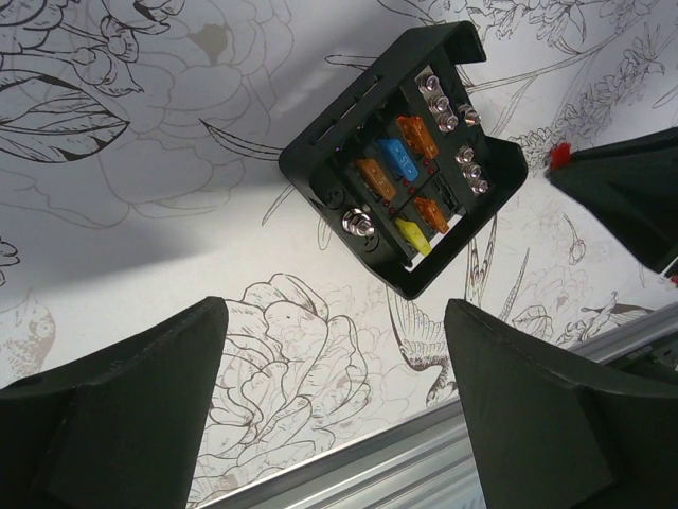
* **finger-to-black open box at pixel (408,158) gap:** 67 millimetres.
